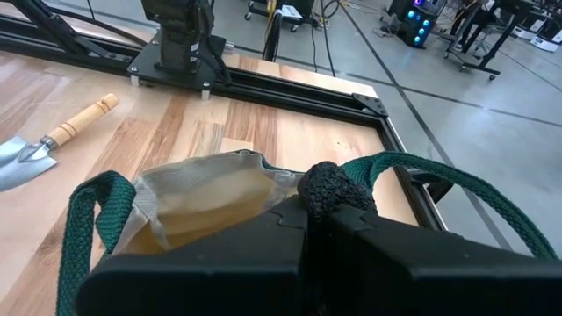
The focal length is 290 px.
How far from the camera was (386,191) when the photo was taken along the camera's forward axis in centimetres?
40.1

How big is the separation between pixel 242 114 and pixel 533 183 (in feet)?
9.044

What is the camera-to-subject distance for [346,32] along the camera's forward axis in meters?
3.800

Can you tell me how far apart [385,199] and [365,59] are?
3.246 metres

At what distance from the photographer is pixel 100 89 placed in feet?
1.333

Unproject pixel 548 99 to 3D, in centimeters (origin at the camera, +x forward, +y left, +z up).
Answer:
(390.6, -368.7, 83.2)

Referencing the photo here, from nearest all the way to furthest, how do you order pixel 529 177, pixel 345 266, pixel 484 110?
pixel 345 266 → pixel 529 177 → pixel 484 110

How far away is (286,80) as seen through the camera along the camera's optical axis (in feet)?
1.742

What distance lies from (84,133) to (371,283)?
1.261 ft

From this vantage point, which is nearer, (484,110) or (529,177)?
(529,177)

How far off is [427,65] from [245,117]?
3.961m

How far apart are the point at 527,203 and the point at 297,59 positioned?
221.5cm

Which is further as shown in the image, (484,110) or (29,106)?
(484,110)

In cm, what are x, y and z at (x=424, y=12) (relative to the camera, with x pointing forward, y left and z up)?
(381.0, -192.9, 198.5)

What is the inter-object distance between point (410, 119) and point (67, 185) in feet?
8.568

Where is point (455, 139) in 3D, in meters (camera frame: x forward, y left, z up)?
(2.448, -1.502, 0.179)

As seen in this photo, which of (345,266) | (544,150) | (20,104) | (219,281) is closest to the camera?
(219,281)

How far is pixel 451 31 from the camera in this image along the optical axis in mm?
4191

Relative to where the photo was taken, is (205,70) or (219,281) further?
(205,70)

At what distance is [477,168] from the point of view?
7.218 ft

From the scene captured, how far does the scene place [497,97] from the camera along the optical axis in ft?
11.381

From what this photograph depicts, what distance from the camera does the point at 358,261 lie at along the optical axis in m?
0.061

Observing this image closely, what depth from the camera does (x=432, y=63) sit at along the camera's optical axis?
12.477 ft
